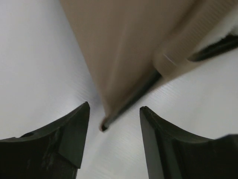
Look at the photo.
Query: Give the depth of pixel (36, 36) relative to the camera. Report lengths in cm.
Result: 23.5 cm
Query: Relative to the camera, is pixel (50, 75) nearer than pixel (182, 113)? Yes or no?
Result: yes
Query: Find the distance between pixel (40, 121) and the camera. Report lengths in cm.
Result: 23.3 cm
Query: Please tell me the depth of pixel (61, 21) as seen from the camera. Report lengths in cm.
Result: 24.3 cm
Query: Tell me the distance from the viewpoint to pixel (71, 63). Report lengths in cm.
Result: 24.4 cm
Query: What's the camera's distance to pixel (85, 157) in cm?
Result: 24.3 cm
